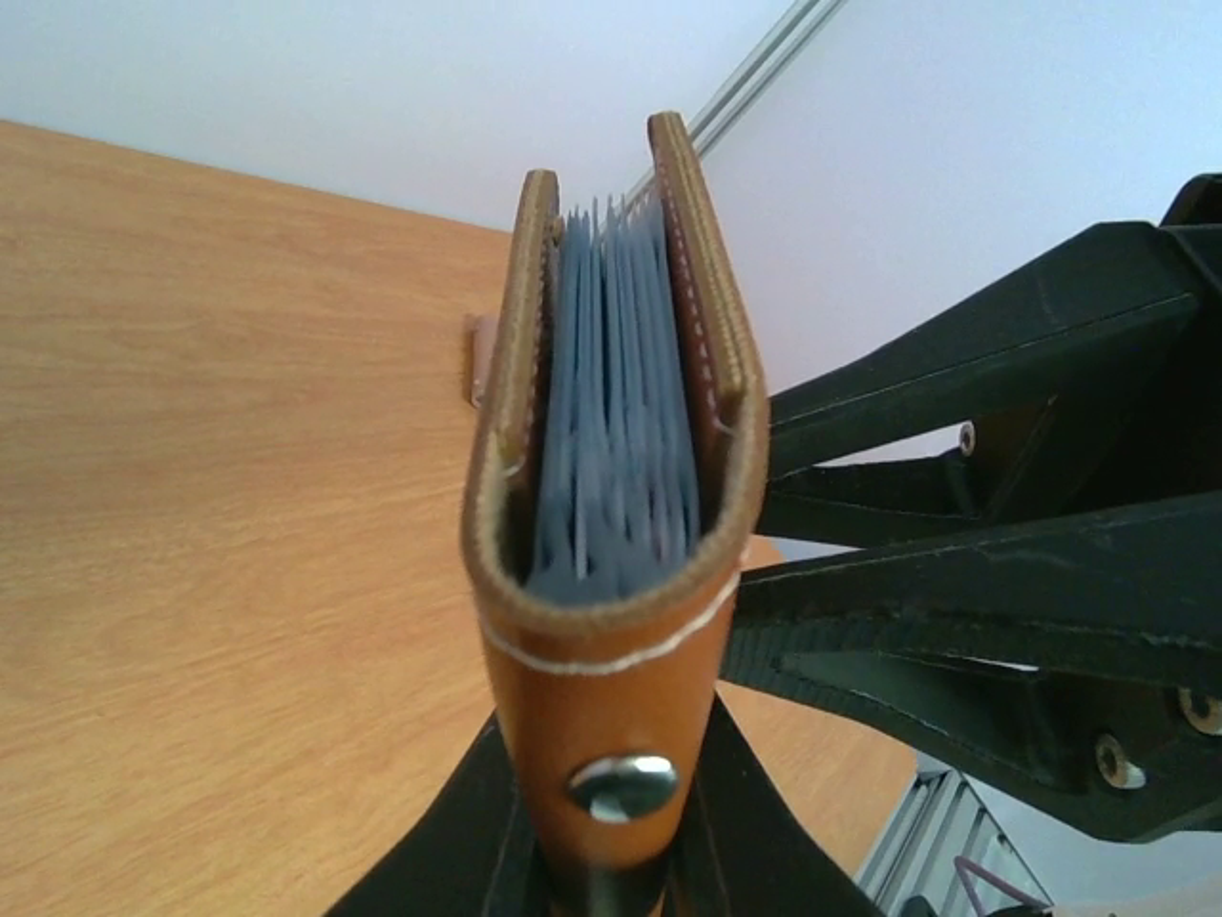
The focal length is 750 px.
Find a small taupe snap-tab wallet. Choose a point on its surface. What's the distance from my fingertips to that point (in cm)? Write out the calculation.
Where the fingertips would meet: at (610, 718), depth: about 9.5 cm
Small taupe snap-tab wallet: at (621, 453), depth: about 5.0 cm
Ahead = object depth - fingertip depth = 5.0 - 9.5 = -4.5 cm
Right of the fingertips: about 0.0 cm
Down from the fingertips: about -3.4 cm
Straight-line distance = sqrt(ahead^2 + right^2 + down^2) = sqrt((-4.5)^2 + 0.0^2 + (-3.4)^2) = 5.6 cm
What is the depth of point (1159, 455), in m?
0.112
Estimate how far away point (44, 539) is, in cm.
34.0
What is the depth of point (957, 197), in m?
0.729
